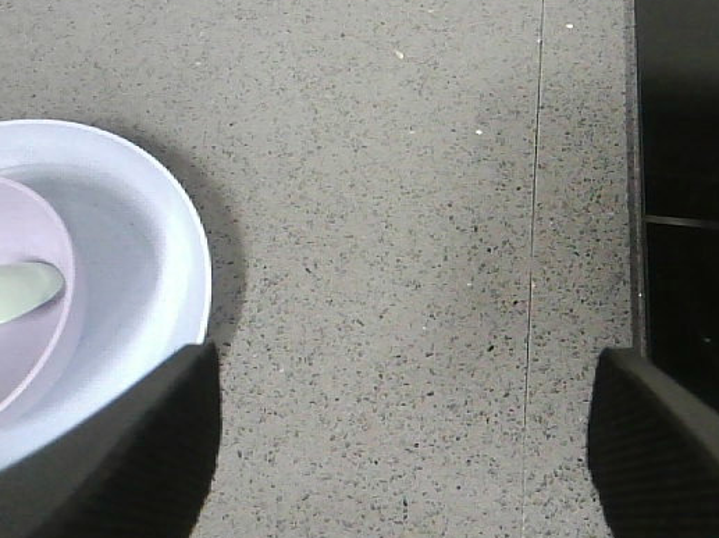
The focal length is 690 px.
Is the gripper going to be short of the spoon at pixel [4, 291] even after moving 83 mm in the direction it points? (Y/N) Y.
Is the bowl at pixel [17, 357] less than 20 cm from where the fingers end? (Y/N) N.
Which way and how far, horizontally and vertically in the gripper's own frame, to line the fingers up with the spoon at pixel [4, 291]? It's 8 in left and 3 in down.
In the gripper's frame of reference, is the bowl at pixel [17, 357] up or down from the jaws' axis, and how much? Move the gripper 5 in down.
